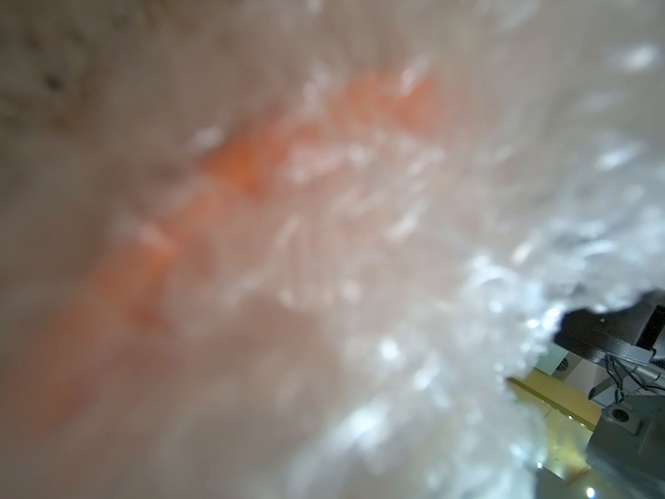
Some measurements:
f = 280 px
The distance between the lens and point (293, 417) is 1.6 inches.
In camera coordinates, point (275, 453) has a depth of 1.5 inches.
The range from the camera to point (378, 468) is 1.9 inches.
The distance between the lens and point (358, 429) is 1.8 inches.
From where the picture was taken, point (347, 433) is about 1.8 inches away.
